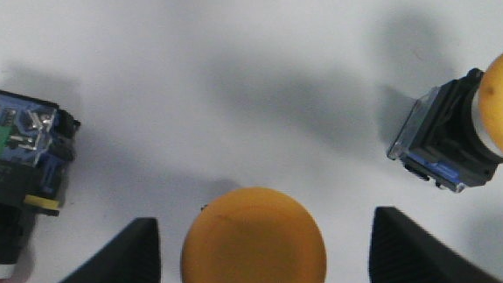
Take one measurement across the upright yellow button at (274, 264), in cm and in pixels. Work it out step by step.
Real span ≈ 4.0 cm
Endpoints: (181, 264), (326, 264)
Span in pixels = 326 - 181 = 145 px
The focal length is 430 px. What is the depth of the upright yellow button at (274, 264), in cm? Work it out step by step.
Depth = focal length * real span / span in pixels = 430 * 4.0 / 145 = 11.9 cm
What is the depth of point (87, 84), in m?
0.200
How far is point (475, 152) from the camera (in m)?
0.150
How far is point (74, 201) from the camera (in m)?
0.191
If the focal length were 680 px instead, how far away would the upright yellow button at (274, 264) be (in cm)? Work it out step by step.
Depth = focal length * real span / span in pixels = 680 * 4.0 / 145 = 18.8 cm
